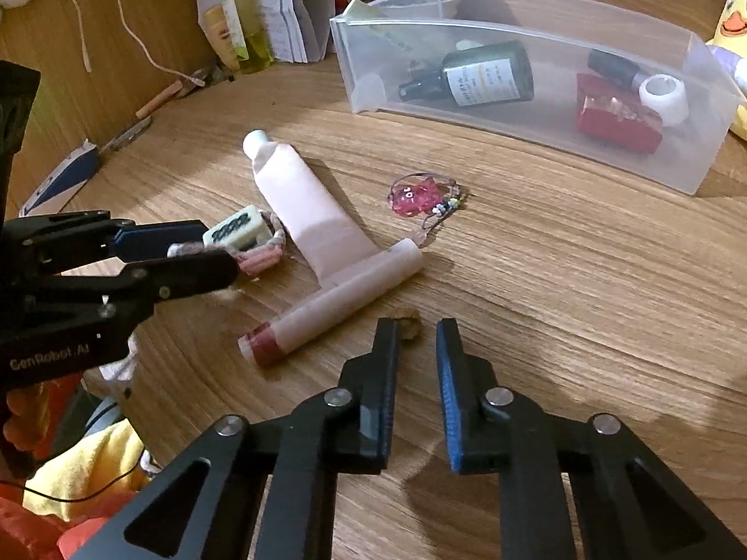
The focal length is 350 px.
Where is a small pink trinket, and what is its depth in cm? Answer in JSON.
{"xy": [410, 199], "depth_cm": 17.7}
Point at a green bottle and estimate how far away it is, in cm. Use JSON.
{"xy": [489, 74], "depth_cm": 18.5}
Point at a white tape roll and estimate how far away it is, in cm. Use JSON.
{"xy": [661, 91], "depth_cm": 13.3}
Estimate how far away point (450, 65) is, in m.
0.193
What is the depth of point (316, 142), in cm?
23.6
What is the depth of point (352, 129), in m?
0.241
